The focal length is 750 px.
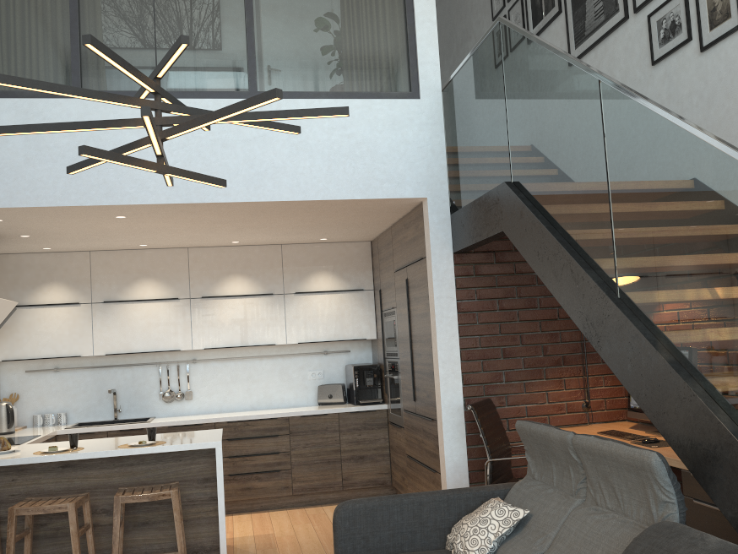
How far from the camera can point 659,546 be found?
92.1 inches

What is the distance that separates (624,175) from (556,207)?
65 centimetres

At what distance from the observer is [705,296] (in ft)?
8.37

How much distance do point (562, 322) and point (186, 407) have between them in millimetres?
3694

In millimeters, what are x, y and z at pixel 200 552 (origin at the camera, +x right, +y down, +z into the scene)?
(-1110, 1816, 4914)

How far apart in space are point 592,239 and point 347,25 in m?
2.77

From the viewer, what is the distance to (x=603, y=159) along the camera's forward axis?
3.20 meters

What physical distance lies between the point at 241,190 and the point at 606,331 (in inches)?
107

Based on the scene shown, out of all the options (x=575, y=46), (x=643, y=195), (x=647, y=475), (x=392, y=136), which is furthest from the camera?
(x=575, y=46)

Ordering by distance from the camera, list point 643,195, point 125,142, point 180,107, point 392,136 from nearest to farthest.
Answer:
1. point 180,107
2. point 643,195
3. point 125,142
4. point 392,136

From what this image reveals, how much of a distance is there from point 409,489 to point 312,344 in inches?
73.8

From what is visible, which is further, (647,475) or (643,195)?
(643,195)

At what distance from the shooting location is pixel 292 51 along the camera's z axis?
5.18 metres

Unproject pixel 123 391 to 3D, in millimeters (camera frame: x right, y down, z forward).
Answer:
(-2294, 1070, 6994)

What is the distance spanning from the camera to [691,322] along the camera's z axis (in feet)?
8.64

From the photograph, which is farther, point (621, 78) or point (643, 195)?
point (621, 78)

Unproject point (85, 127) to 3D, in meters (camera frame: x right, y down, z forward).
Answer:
(-0.89, -0.47, 2.35)

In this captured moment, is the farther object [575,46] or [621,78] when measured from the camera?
[575,46]

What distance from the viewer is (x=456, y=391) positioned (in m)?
5.11

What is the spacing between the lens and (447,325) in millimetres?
5145

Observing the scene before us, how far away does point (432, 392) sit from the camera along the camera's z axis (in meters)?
5.28

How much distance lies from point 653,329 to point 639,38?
2.84 meters

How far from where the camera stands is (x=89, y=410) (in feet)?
22.7
